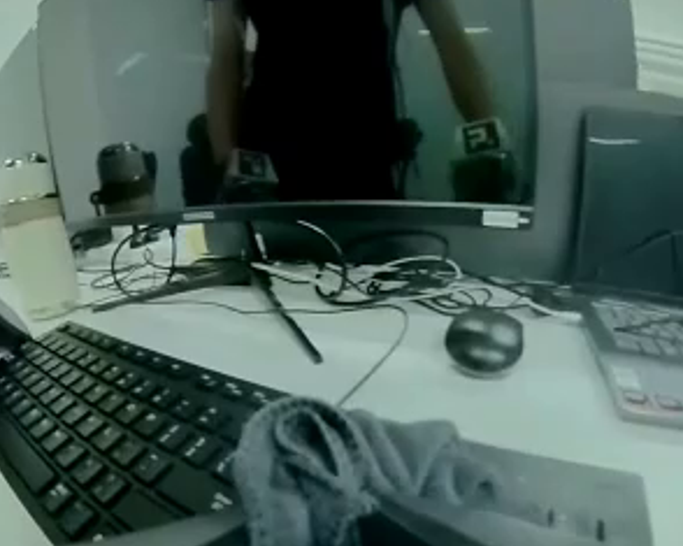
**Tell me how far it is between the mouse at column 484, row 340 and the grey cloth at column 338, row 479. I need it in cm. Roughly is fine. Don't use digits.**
Seventeen centimetres

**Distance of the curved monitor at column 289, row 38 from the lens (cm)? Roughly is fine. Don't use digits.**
Twenty-six centimetres

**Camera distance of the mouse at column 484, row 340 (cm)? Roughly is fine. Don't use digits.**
Twenty-three centimetres

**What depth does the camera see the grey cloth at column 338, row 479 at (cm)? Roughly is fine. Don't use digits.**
Nine centimetres

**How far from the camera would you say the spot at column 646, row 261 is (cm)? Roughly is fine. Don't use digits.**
Thirty-one centimetres

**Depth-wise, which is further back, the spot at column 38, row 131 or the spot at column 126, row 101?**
The spot at column 38, row 131

